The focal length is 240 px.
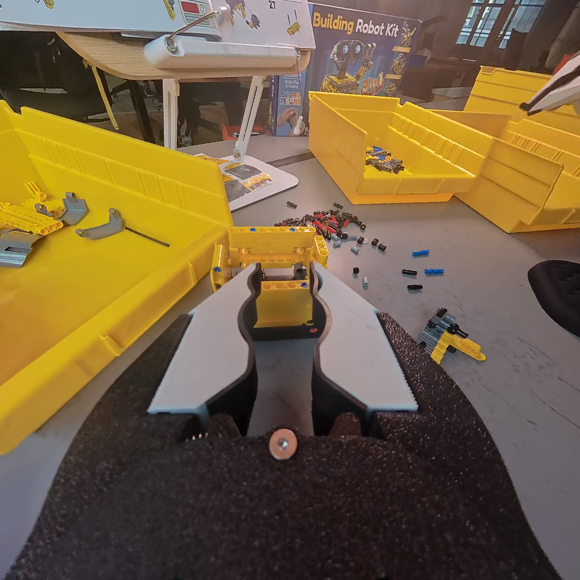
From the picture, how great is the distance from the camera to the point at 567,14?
128.76 inches

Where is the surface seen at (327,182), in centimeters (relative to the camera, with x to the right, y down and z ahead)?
(6.9, -19.9, 44.9)

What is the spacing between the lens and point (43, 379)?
0.408 feet

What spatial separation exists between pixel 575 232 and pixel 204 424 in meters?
0.605

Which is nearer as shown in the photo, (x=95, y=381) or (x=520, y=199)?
(x=95, y=381)

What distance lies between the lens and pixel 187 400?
0.064m

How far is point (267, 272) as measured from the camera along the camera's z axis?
277 millimetres

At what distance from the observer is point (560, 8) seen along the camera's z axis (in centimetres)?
332.0

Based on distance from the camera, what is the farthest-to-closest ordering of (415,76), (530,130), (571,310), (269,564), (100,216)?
(415,76), (530,130), (100,216), (571,310), (269,564)

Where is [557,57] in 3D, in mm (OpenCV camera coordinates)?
(3627, -3152, 3299)

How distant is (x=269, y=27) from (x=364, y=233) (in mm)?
277

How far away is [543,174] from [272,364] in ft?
1.378

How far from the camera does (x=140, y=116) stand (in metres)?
1.579

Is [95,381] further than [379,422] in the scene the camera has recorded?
Yes

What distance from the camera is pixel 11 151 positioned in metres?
0.279

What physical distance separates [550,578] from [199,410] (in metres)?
0.071

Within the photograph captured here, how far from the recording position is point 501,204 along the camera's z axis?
37.5 centimetres

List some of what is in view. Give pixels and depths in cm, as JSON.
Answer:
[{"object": "kit box", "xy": [360, 56], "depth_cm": 53.7}, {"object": "instruction booklet", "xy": [257, 30], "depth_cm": 28.4}, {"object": "big yellow bin", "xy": [109, 314], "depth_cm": 15.4}, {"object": "grey table", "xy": [507, 399], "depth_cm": 19.3}, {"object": "yellow brick assembly", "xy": [276, 250], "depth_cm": 20.9}]
